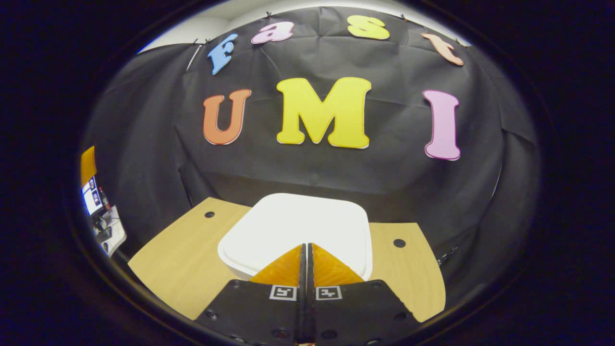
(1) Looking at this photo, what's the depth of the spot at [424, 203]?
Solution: 50 centimetres
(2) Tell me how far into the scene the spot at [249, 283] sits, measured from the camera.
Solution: 7 centimetres
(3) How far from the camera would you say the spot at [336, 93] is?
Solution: 43 centimetres
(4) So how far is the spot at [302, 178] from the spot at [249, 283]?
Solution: 53 centimetres
